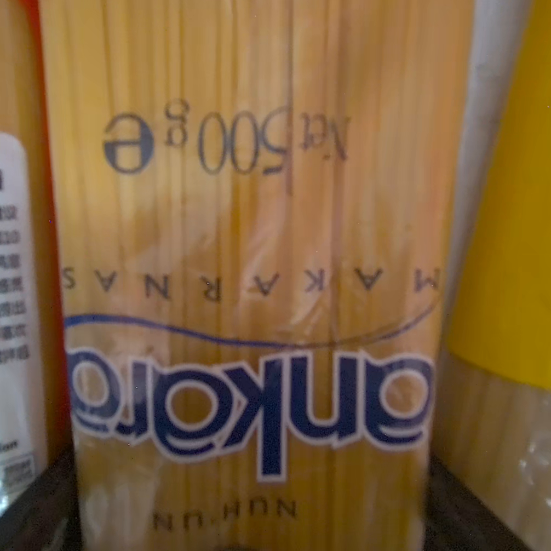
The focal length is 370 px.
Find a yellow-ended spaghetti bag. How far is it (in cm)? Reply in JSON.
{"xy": [213, 25], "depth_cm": 5.8}
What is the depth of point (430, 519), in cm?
7.7
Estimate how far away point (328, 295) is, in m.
0.064
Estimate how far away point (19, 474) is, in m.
0.081
